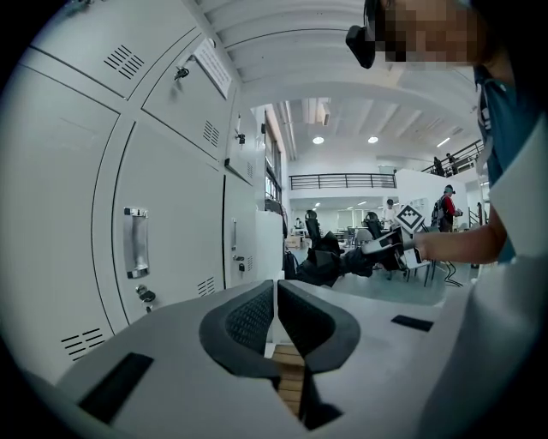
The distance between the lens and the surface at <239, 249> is 0.5 m.
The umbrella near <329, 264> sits 0.3 m from the camera.
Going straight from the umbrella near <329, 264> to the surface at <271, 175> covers 4.1 m.
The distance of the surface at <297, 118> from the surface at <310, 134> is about 1.3 m.
